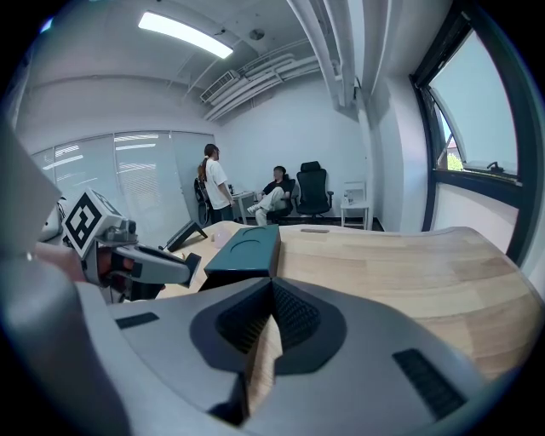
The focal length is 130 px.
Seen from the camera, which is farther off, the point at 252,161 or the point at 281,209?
The point at 252,161.
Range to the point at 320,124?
1.90 m.
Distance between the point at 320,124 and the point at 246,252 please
2.47 m.
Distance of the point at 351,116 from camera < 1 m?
No.
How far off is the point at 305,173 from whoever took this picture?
2.17 m.
